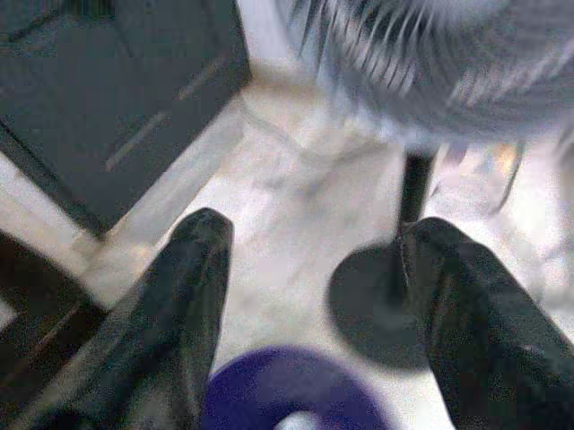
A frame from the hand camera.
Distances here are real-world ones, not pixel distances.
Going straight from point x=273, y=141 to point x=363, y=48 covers 83.5 centimeters.
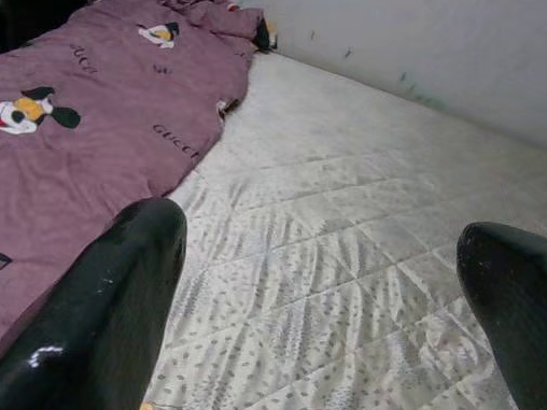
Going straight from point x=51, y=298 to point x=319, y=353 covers 48.6 centimeters.
